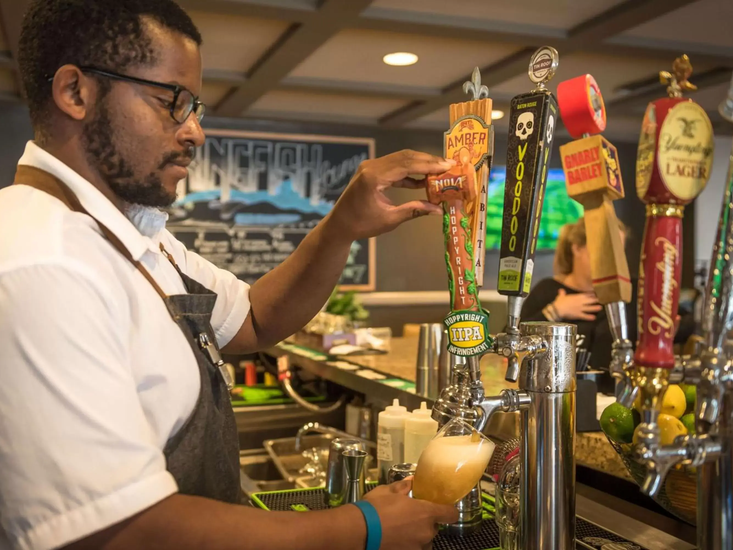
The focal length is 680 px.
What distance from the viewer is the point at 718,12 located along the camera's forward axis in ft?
11.4

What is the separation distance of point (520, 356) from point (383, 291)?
5131 millimetres

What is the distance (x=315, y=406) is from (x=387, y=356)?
16.3 inches

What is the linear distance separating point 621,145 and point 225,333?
5961mm

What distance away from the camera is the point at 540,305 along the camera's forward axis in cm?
379

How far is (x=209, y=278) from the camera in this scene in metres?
1.38

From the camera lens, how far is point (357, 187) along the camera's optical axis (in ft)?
3.76

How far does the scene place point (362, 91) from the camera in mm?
4723

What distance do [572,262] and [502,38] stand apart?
4.20 feet

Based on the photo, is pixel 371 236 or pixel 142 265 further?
pixel 371 236

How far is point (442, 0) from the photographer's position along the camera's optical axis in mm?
3270

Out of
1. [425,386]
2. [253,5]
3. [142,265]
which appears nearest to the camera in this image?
[142,265]

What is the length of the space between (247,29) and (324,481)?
2496 millimetres

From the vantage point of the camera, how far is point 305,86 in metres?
4.61

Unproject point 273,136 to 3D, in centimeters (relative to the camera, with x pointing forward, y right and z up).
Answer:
(568, -78, 115)

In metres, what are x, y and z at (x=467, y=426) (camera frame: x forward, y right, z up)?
(0.90, 0.13, -0.20)

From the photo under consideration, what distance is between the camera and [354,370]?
7.76 ft

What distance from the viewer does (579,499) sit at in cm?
137

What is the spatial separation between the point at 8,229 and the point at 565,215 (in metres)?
6.24

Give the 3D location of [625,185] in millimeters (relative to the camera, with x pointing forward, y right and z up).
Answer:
(6146, 2319, 798)

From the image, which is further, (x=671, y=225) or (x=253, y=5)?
(x=253, y=5)

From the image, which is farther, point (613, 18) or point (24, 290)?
point (613, 18)

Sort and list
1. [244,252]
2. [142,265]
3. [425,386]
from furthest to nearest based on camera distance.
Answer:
[244,252] → [425,386] → [142,265]
